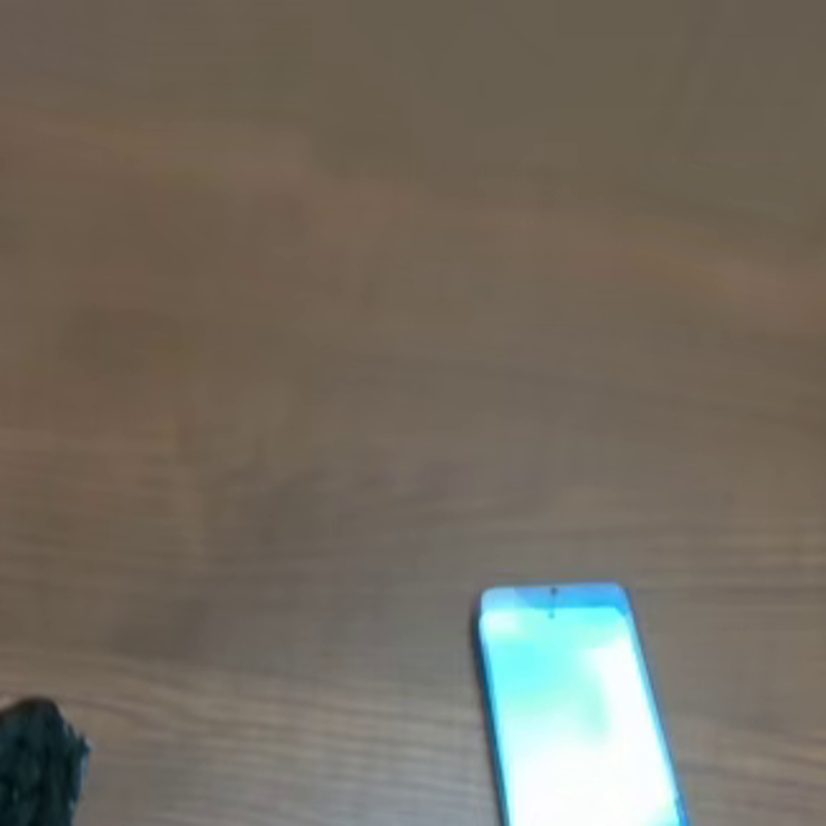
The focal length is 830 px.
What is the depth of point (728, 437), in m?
0.488
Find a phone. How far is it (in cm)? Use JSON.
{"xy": [594, 819], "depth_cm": 33.2}
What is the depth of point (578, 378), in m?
0.490
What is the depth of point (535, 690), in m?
0.359
